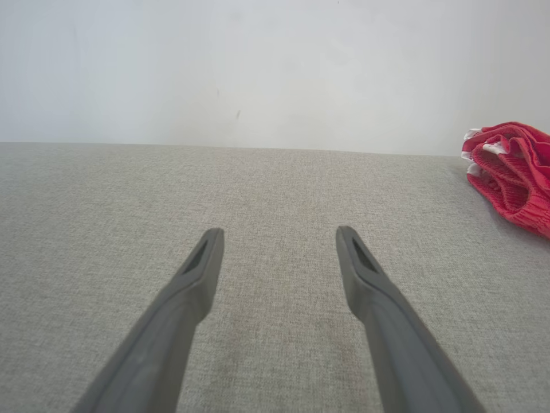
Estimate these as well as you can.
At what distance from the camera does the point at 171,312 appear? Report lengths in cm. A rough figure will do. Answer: 7 cm.
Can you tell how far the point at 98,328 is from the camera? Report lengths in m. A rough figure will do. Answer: 0.15 m.
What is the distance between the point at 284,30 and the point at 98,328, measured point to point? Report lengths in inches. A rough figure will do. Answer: 17 in.
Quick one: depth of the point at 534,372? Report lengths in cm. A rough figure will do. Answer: 12 cm.
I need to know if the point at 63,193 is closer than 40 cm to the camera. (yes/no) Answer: Yes.
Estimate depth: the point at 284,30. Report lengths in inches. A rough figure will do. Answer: 16 in.
